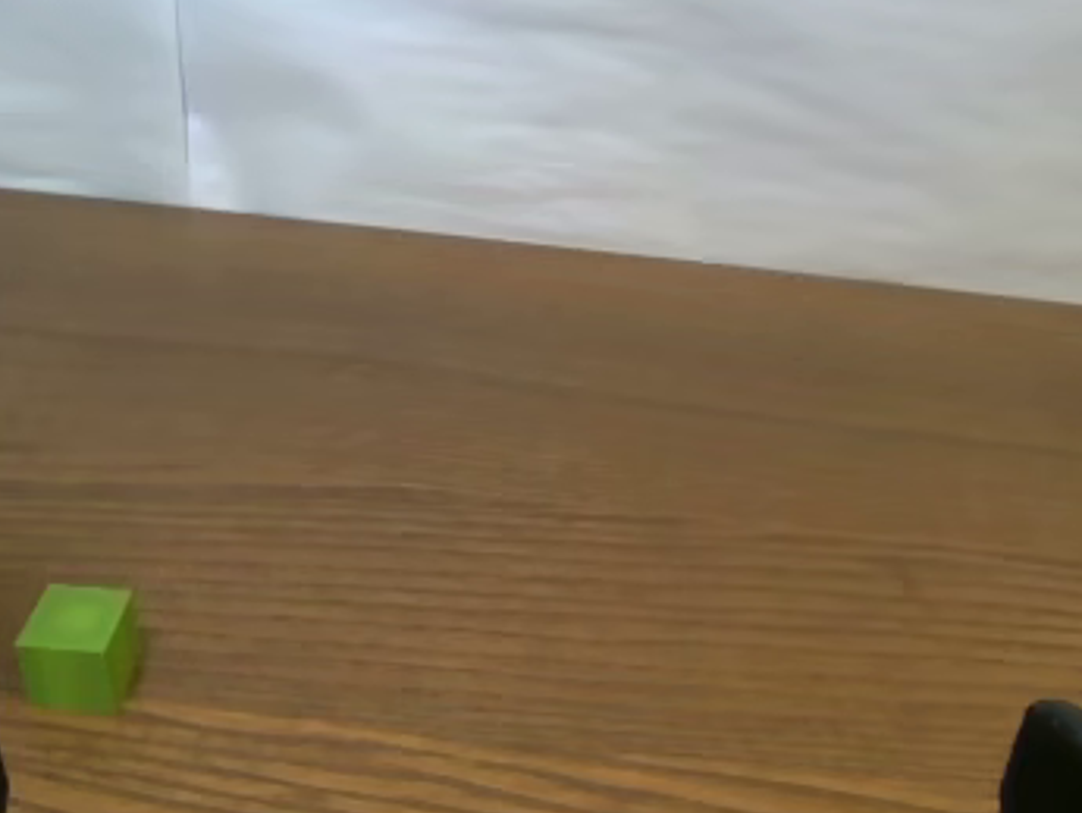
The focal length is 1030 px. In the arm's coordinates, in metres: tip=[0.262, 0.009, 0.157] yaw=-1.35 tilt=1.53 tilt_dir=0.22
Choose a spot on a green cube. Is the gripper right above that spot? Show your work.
Green cube: at (79, 645)
Where the gripper would land: below the picture
Error right in the picture ≈ -0.115 m
Error up in the picture ≈ 0.154 m
Picture right, in the arm's axes = (cos(yaw), sin(yaw)) = (cos(-1.35), sin(-1.35)) = (0.219, -0.976)
Picture up, in the arm's axes = (-sin(yaw), cos(yaw)) = (0.976, 0.219)
Move = error right × picture right + error up × picture up = -0.115 × (0.219, -0.976) + 0.154 × (0.976, 0.219) = (0.125, 0.146) m
Target = tip + move = (0.262, 0.009) + (0.125, 0.146) = (0.387, 0.155) m
Distance to move = √(0.125² + 0.146²) = 0.192 m
Lined up (within 0.02 m)? 0.192 ≥ 0.02, so no
